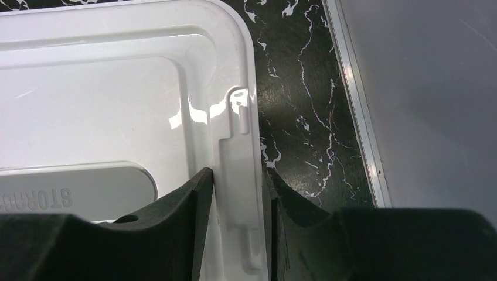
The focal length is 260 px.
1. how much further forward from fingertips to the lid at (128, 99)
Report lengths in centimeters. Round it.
3
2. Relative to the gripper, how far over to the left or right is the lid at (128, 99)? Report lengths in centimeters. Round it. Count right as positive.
-6
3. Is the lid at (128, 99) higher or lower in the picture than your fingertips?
higher
